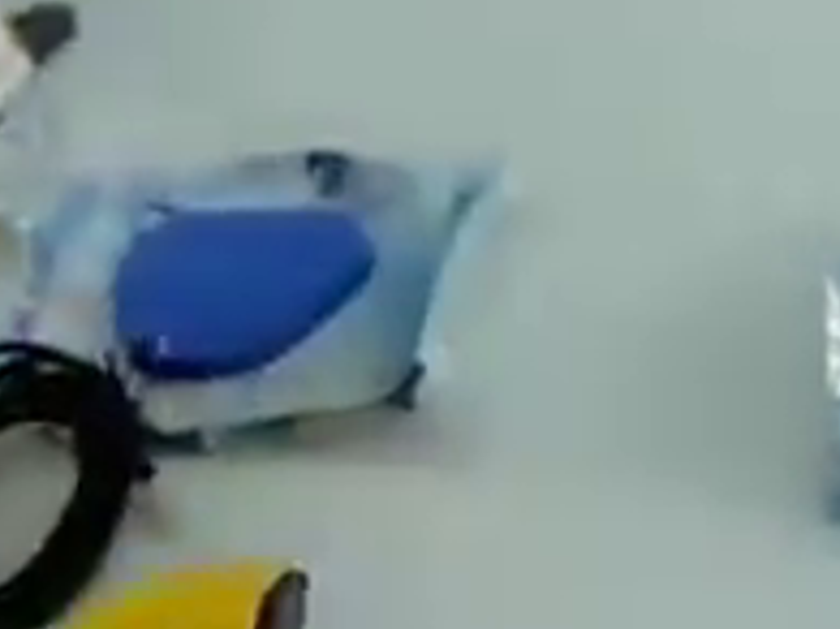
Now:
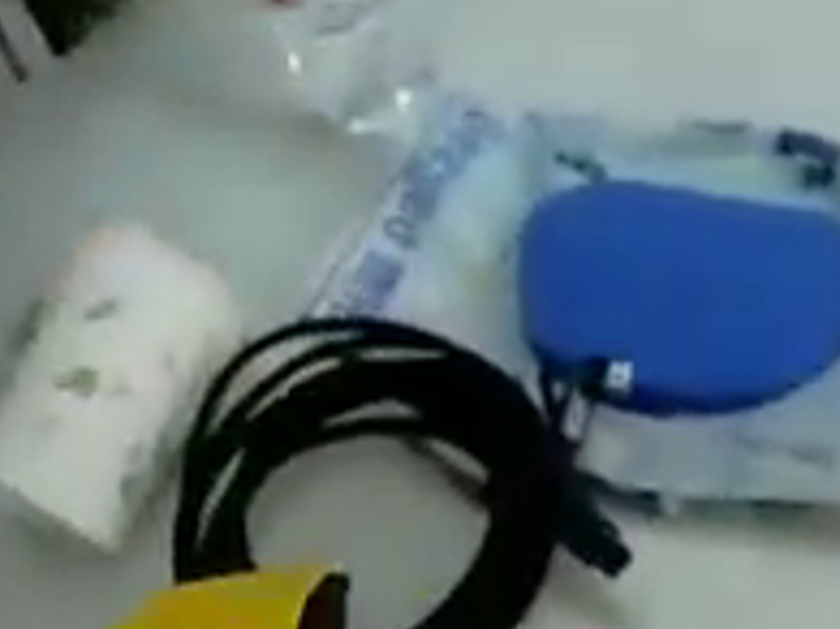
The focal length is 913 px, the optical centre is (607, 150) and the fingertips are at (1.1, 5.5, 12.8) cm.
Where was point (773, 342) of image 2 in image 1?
[279, 309]
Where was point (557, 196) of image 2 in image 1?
[145, 234]
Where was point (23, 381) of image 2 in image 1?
out of view
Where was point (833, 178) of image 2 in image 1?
[341, 181]
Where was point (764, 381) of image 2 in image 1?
[273, 339]
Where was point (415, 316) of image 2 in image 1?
[42, 339]
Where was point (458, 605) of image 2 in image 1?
[57, 541]
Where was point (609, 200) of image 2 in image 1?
[178, 230]
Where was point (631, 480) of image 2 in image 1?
[176, 426]
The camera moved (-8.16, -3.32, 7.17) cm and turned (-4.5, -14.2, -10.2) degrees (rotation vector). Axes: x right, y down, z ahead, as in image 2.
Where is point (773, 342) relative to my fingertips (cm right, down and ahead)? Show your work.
Same point in image 1: (279, 309)
Lens distortion: too large to triangulate
Depth by eye ≈ 22.5 cm
Right of the camera ≈ 4.2 cm
Down from the camera ≈ 4.9 cm
Offset = (right, down, depth) - fingertips = (4.2, 4.9, 22.5) - (1.1, 5.5, 12.8) = (3.1, -0.6, 9.7) cm
Between the fingers? no
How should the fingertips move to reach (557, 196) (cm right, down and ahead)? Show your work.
Same point in image 1: (145, 234)
Lens distortion: too large to triangulate
Depth by eye ≈ 28.5 cm
Right of the camera = (x - centre x) · depth / focal length = (557 - 607) · 28.5 / 913 = -1.6 cm
Down from the camera = (y - centre y) · depth / focal length = (196 - 150) · 28.5 / 913 = 1.4 cm
Offset = (right, down, depth) - fingertips = (-1.6, 1.4, 28.5) - (1.1, 5.5, 12.8) = (-2.7, -4.1, 15.7) cm
Between the fingers? no
